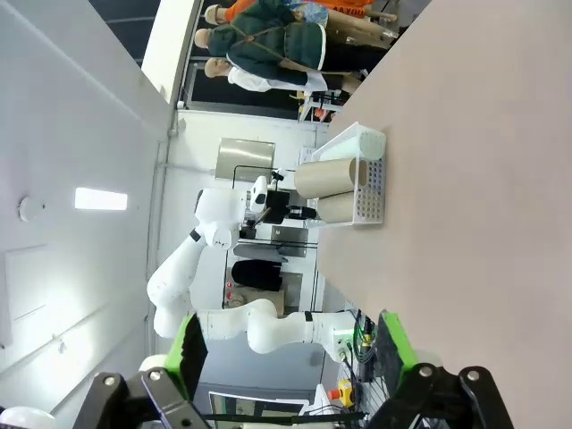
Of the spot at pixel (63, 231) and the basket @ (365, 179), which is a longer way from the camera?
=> the spot at pixel (63, 231)
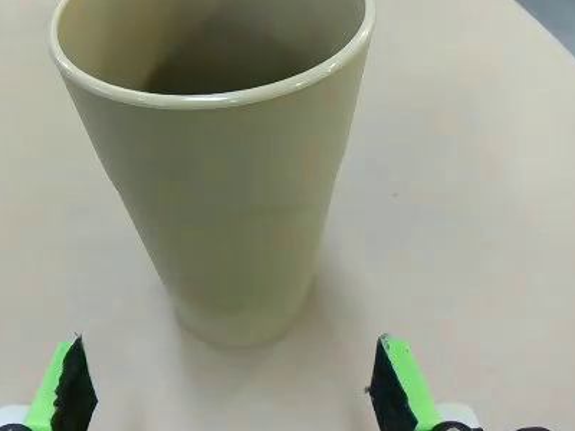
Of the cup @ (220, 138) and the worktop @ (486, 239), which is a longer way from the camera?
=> the worktop
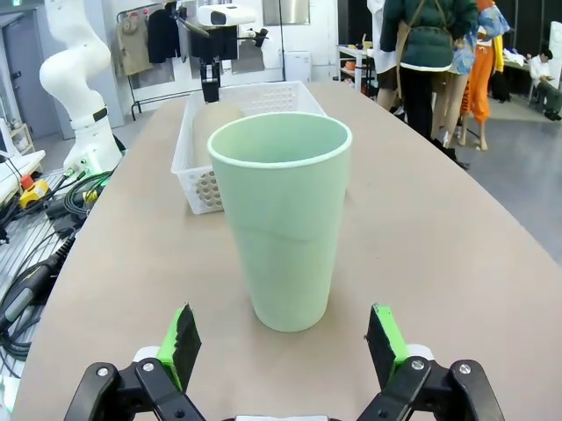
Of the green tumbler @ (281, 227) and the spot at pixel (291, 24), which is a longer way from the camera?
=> the spot at pixel (291, 24)
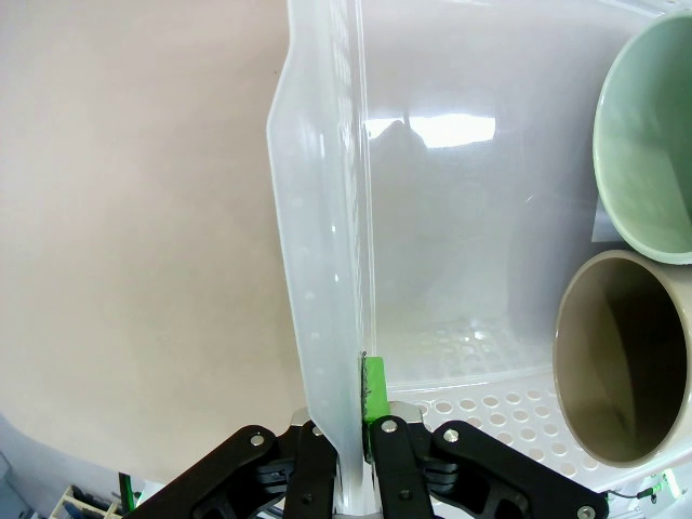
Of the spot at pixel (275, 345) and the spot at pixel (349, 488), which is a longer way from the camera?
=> the spot at pixel (275, 345)
